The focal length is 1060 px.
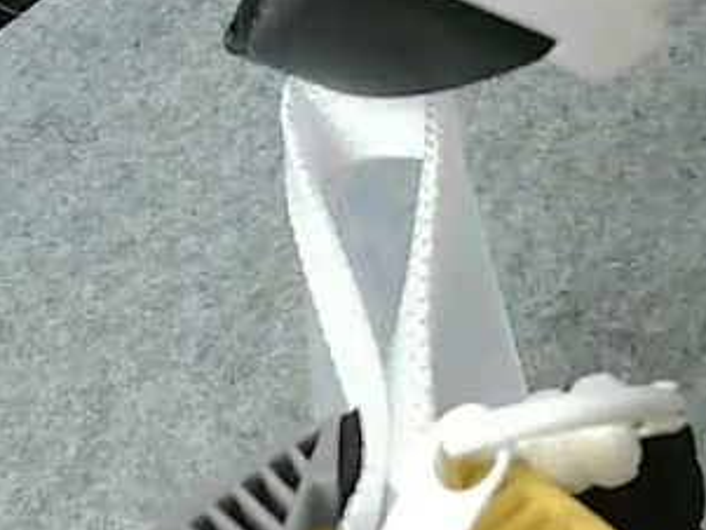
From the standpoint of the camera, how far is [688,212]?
36.6 centimetres

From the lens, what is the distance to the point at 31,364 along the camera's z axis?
1.327 ft

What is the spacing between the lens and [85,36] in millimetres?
488

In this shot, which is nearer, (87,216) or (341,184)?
(341,184)

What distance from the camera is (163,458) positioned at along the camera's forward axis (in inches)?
14.58

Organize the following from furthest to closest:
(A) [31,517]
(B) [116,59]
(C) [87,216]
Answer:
(B) [116,59], (C) [87,216], (A) [31,517]

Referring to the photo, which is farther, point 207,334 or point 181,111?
point 181,111

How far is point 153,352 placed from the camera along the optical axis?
0.393 meters

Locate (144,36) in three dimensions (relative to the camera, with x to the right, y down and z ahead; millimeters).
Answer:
(-92, -101, 479)

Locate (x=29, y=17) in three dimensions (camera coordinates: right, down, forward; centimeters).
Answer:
(-14.9, -11.4, 50.4)

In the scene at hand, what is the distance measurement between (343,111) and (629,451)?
0.058 m

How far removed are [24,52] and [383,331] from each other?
0.402 meters

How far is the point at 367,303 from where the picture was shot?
0.448 feet

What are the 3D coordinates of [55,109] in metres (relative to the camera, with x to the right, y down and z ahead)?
(-0.128, -0.067, 0.470)

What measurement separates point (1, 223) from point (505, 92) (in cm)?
21.0

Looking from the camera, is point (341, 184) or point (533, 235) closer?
point (341, 184)

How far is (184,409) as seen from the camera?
14.88 inches

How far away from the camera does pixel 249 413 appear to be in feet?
1.215

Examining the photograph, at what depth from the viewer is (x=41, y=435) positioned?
0.388m

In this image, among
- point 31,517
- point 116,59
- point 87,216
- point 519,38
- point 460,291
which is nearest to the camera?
point 519,38

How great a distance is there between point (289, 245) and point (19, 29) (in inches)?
7.48

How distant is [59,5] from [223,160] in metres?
0.134
